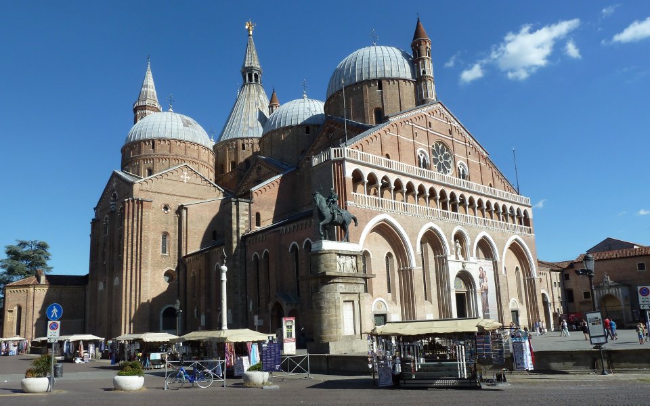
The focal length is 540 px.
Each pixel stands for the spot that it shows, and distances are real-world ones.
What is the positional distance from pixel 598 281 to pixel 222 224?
118 feet

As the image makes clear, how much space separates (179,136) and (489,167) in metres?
27.0

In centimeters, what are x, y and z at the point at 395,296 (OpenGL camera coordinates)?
(407, -541, -3111)

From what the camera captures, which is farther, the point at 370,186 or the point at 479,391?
the point at 370,186

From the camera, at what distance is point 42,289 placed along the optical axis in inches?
1864

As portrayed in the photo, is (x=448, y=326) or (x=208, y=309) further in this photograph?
(x=208, y=309)

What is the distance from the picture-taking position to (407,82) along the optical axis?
4125cm

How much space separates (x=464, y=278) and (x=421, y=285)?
5.15 metres

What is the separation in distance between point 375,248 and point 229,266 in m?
10.2

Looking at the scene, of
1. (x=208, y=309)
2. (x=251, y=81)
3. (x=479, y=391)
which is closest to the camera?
(x=479, y=391)

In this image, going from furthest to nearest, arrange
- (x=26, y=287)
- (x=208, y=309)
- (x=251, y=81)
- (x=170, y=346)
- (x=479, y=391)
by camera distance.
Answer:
(x=251, y=81), (x=26, y=287), (x=208, y=309), (x=170, y=346), (x=479, y=391)

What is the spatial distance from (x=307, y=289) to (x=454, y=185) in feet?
43.7

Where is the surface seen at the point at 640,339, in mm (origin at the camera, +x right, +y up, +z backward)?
(13918, -6025, -23656)

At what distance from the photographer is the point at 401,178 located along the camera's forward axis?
32781 mm

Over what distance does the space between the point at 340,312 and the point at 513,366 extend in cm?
605

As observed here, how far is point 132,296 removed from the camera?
3956 cm

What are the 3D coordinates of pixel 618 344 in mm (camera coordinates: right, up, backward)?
(13107, -6334, -23922)

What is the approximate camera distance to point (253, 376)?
15461 mm

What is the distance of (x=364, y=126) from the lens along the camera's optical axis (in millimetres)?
35750

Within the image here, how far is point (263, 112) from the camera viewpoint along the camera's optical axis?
5697 centimetres

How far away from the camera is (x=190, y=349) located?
2700cm

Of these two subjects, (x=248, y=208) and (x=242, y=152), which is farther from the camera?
(x=242, y=152)

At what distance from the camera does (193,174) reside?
45000 mm
